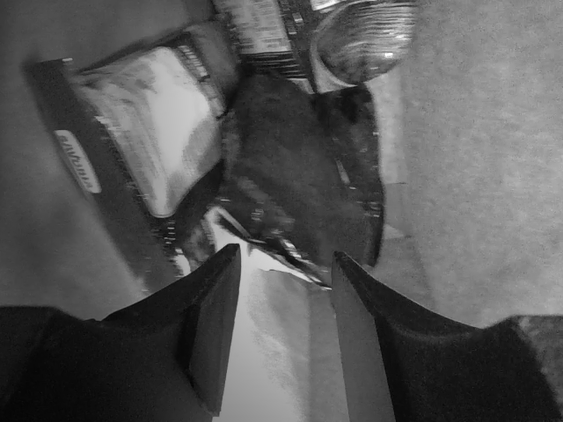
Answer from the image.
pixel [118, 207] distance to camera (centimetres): 13.1
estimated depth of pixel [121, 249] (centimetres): 14.2
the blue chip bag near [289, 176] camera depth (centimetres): 18.2
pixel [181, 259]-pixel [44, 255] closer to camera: pixel [44, 255]
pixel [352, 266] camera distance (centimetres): 12.1
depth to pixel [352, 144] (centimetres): 22.0
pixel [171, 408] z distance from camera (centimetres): 7.2
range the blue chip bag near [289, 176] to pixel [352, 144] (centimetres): 6.1
